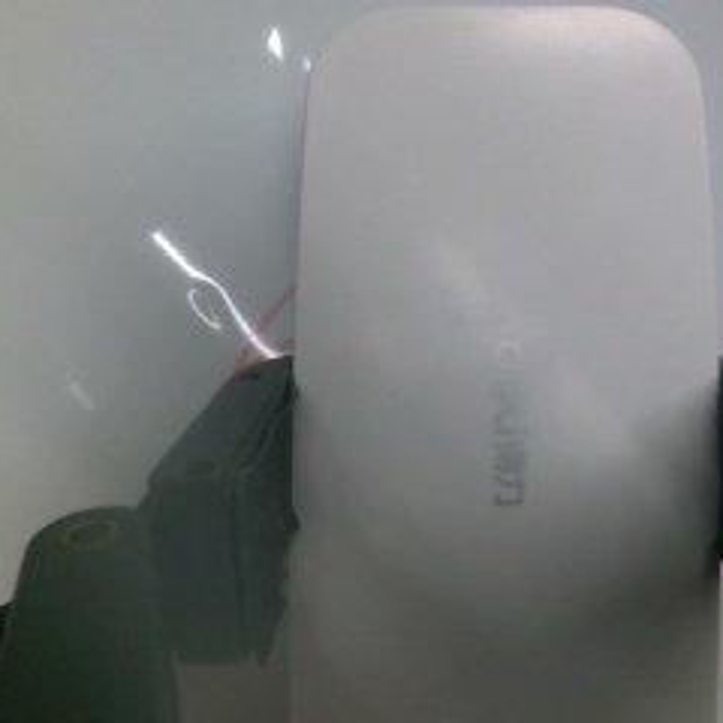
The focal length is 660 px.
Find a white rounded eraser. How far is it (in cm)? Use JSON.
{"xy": [504, 582], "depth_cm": 8.8}
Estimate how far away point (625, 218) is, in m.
0.093
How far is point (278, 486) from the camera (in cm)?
8.4
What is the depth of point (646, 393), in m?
0.090
